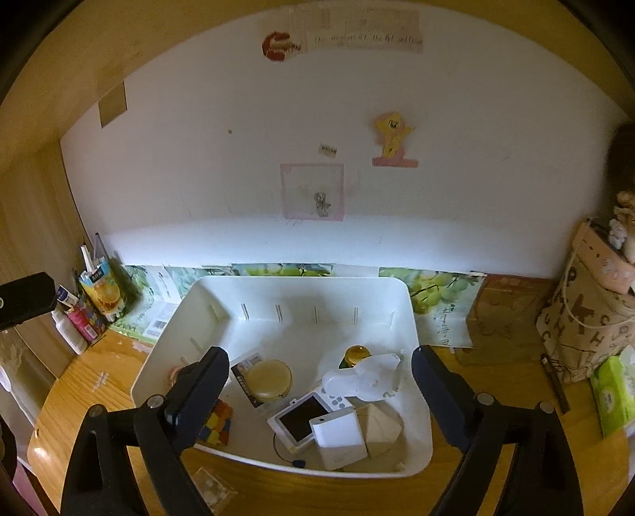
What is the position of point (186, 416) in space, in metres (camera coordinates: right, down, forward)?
(-0.047, 0.047, 0.066)

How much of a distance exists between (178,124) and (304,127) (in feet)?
0.565

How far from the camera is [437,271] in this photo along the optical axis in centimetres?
30.3

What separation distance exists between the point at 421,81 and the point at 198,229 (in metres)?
0.350

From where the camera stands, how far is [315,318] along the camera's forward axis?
1.246 ft

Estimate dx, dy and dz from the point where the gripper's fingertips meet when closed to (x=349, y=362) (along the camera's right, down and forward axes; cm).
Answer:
(3.2, 6.2, 15.3)

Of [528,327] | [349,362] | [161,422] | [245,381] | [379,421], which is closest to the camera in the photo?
[161,422]

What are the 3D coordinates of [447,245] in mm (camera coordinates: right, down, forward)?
(163, -45, 285)

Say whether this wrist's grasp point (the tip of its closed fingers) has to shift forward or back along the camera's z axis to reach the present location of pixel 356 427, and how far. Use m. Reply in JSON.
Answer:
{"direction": "forward", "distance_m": 0.083}

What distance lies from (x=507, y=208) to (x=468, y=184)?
2.64 inches

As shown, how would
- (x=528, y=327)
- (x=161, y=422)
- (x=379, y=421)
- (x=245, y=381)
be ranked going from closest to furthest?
(x=161, y=422) < (x=379, y=421) < (x=245, y=381) < (x=528, y=327)

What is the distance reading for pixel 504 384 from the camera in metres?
0.258

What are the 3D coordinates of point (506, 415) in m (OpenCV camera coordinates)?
(0.061, 0.045, 0.054)

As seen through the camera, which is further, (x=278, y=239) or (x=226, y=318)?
(x=226, y=318)

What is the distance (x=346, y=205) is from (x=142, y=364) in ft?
1.391

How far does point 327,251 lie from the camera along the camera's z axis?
0.322 m

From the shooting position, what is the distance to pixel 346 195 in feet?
0.888

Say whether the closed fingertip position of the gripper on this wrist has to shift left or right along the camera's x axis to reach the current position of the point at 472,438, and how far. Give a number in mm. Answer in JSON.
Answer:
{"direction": "right", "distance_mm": 45}

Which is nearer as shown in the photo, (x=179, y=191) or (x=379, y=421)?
(x=379, y=421)

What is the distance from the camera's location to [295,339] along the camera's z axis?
1.198 ft

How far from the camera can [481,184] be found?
0.746 ft

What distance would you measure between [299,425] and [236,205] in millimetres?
279

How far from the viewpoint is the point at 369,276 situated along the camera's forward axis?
13.02 inches

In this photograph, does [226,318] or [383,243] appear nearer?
[383,243]

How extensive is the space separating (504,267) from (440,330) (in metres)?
0.142

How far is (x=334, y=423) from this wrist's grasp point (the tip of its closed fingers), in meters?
0.131

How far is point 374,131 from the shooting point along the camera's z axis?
219mm
